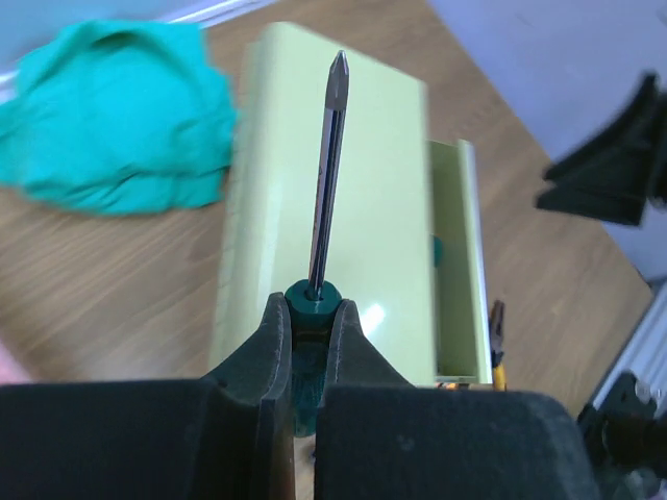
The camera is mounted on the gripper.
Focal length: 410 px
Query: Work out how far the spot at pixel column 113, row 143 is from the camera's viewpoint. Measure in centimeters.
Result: It's roughly 39 centimeters from the lens.
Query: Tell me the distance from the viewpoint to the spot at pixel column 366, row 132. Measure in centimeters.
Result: Around 31 centimeters.
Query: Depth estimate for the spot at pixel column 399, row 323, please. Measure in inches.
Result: It's 11 inches away.
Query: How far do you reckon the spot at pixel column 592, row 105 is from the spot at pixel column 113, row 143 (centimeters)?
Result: About 65 centimeters.
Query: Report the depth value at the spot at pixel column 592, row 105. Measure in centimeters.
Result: Looks like 61 centimeters.
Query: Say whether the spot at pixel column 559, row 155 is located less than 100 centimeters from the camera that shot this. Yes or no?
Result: yes
